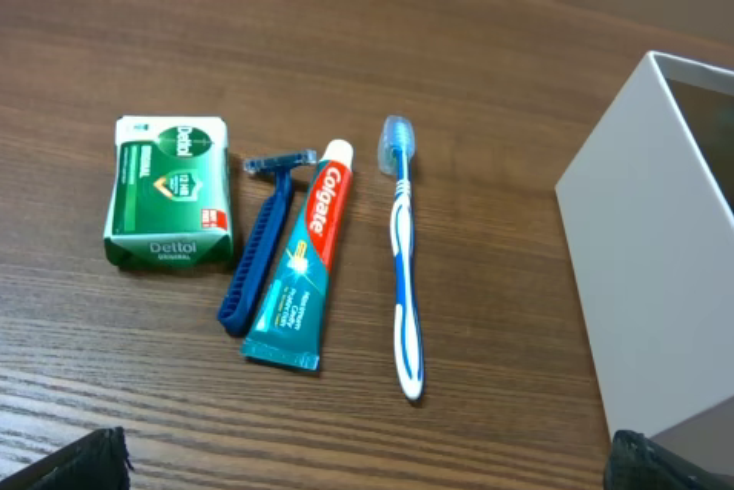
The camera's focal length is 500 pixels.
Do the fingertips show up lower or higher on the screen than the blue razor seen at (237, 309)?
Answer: The fingertips are lower in the photo.
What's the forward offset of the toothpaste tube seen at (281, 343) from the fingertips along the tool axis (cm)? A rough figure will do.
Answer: 12 centimeters from the fingertips.
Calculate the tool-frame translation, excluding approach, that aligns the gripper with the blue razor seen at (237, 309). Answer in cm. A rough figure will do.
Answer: The sideways and vertical offset from the gripper's axis to the blue razor seen at (237, 309) is 6 centimeters to the left and 4 centimeters down.
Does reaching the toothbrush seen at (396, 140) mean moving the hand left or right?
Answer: The toothbrush seen at (396, 140)? right.
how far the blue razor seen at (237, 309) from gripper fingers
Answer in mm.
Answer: Looks like 148 millimeters.
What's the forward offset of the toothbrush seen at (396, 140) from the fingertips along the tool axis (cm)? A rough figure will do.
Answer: About 24 centimeters, forward only.
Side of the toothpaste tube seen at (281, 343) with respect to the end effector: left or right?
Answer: I'd say left.
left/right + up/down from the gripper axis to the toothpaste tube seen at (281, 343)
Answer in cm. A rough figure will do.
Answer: Go 4 centimeters to the left and 5 centimeters down.
